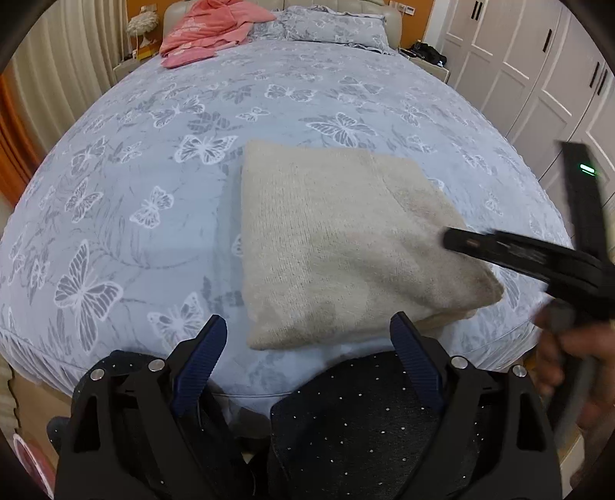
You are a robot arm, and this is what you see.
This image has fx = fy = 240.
**In this image, which is closer: the spot at [337, 112] or the spot at [374, 372]?**
the spot at [374, 372]

**is the spot at [331, 172] further away than 0.11 m from cam
True or false?**
true

**depth of the spot at [147, 275]
(in m) No need to be exact.**
about 0.23 m

**How far from the camera would you say the spot at [130, 98] is? (in m) No need to be exact.**
about 0.51 m

**i need the depth for the spot at [406, 88]
(in m) No need to be exact.**
about 0.67 m

**Work out how far the spot at [406, 88] is from the spot at [331, 172]. (in m) No need to be exact.**
about 0.75 m

